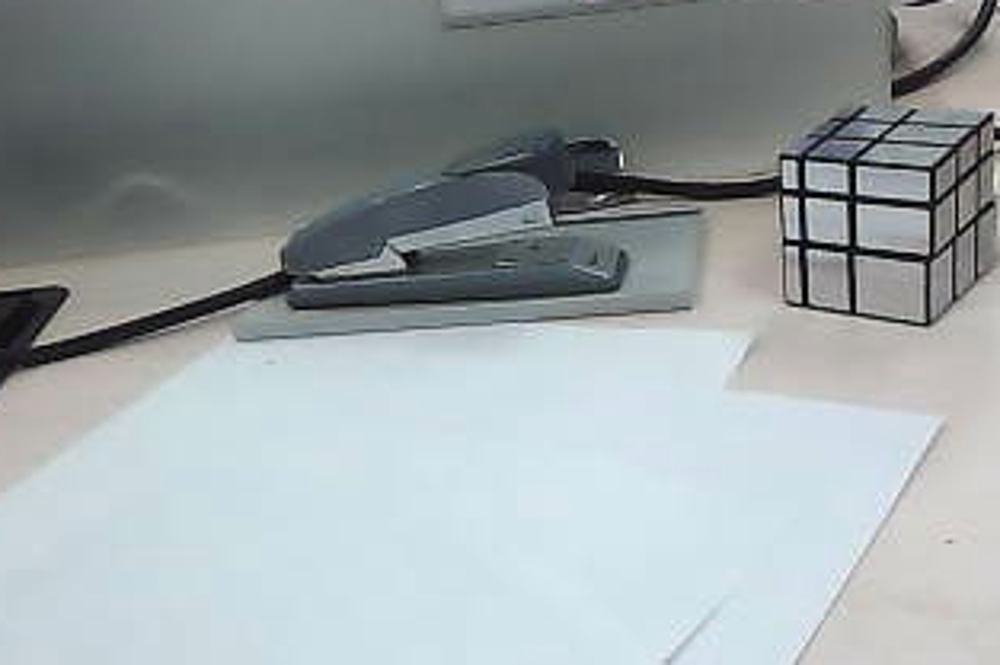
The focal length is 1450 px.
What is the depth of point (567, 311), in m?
0.545
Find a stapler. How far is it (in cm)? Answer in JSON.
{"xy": [474, 234], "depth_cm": 55.6}
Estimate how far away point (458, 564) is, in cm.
41.2
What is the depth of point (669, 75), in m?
0.627
